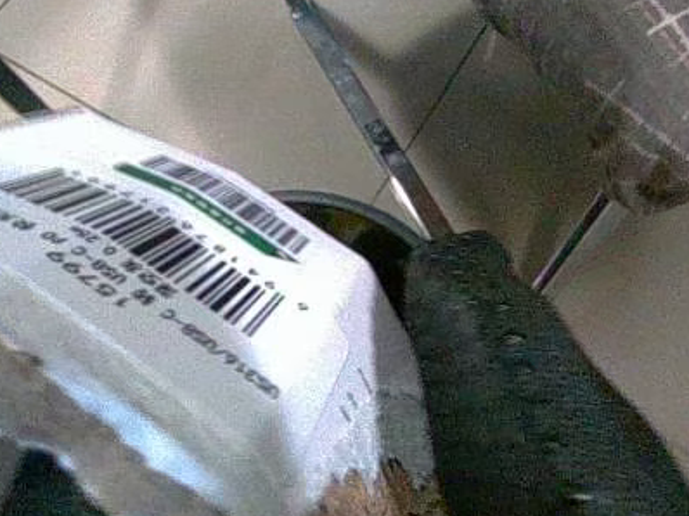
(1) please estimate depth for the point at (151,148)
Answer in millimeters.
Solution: 112 mm.
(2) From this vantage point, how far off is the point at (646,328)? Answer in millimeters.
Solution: 686 mm.
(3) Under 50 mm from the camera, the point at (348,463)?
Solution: No.
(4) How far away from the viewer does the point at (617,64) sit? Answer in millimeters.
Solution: 305 mm.
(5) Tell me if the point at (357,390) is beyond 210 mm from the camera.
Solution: No.
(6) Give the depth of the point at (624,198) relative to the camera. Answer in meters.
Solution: 0.332 m.
